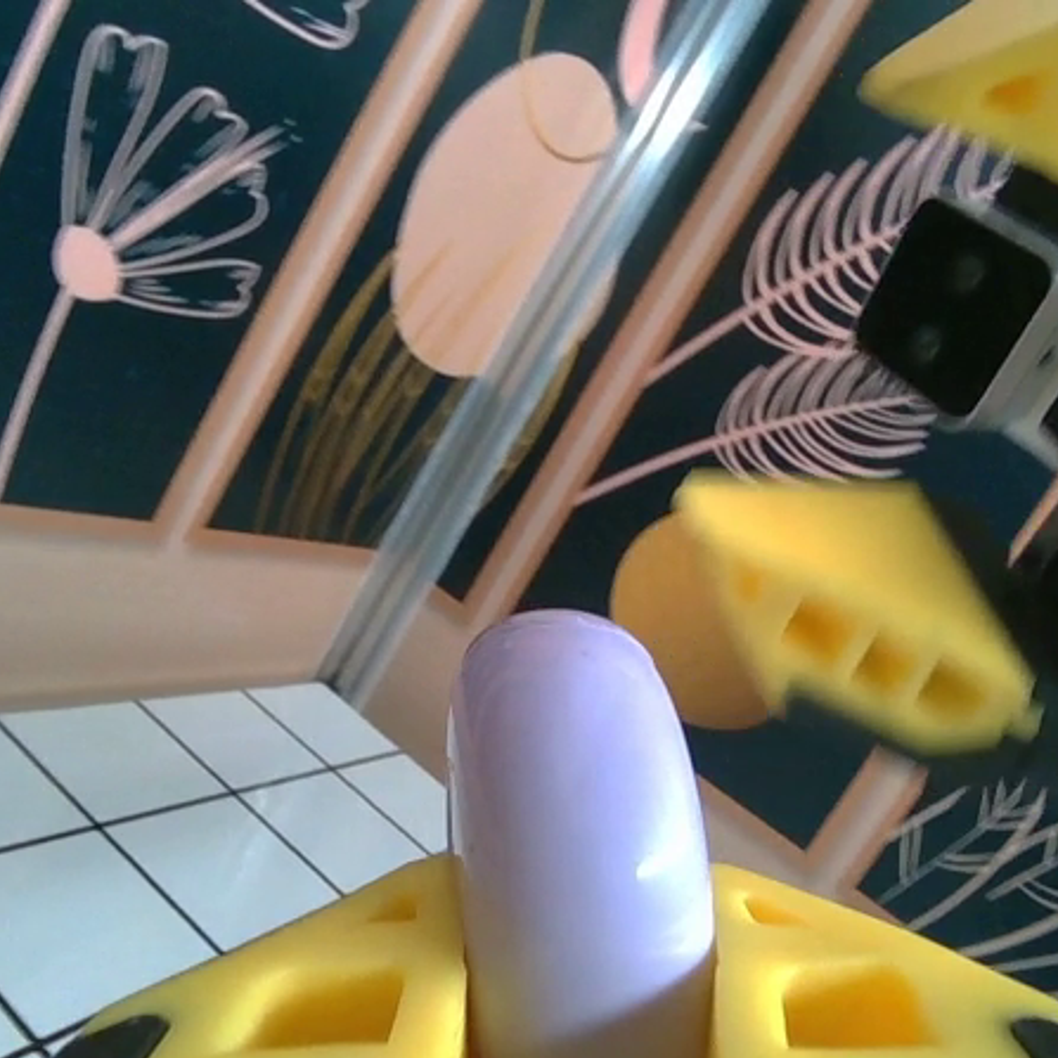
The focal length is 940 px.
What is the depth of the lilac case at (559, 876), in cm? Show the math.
Physical span ≈ 2.0 cm
Endpoints: (461, 886), (708, 862)
Apparent span = √((708 - 461)² + (886 - 862)²) = 248 px
Depth = focal length × physical span / apparent span = 940 × 2.0 / 248 = 7.6 cm
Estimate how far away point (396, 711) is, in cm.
84.2
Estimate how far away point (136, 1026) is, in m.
0.064
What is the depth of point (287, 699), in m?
0.724
